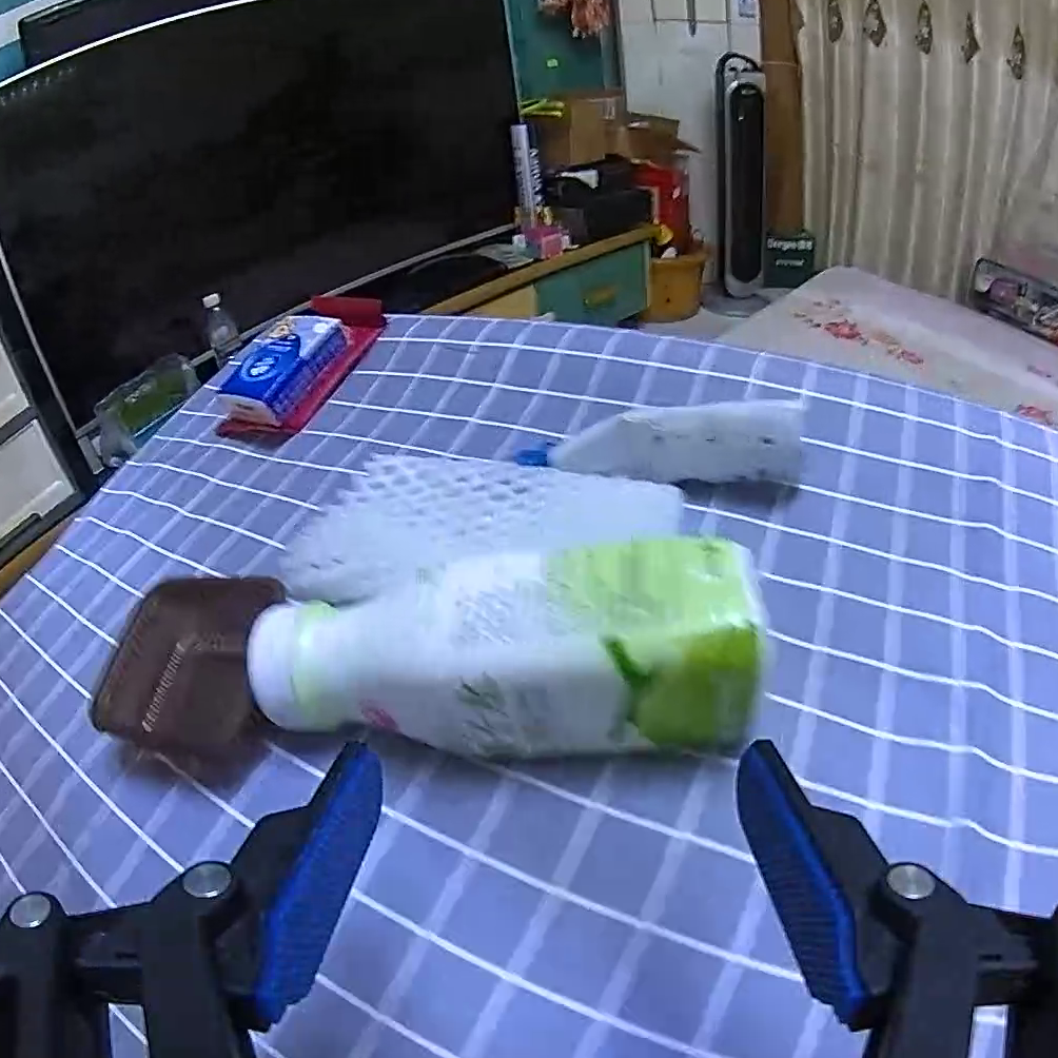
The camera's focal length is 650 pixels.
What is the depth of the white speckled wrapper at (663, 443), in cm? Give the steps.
Physical size ≈ 9.9 cm
Endpoints: (559, 443), (801, 443)
Size in the image = 801 − 559 = 242 px
Distance = focal length × physical size ÷ size in the image = 650 × 9.9 ÷ 242 = 26.6 cm
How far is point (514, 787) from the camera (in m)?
0.184
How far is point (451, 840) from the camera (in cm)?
17.4
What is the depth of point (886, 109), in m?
1.706
